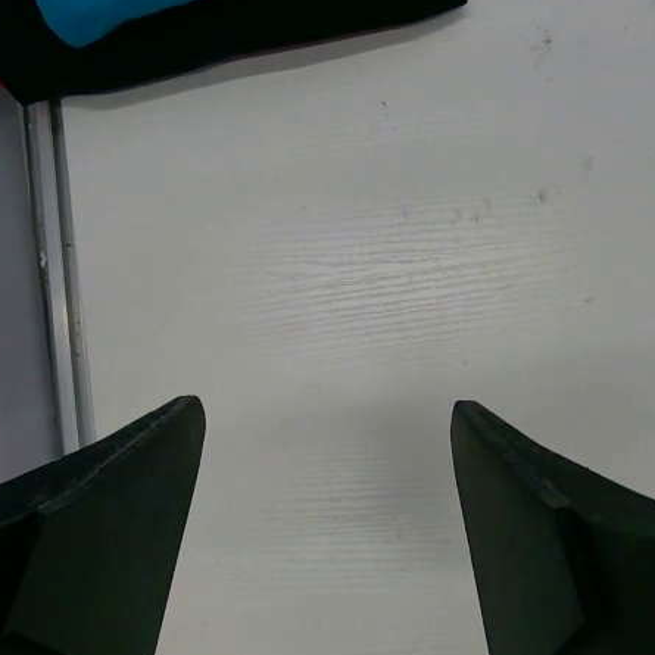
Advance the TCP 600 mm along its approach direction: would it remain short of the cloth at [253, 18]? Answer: no
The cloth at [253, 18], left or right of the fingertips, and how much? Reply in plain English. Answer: Measured left/right from the fingertips, the cloth at [253, 18] sits 45 mm left.
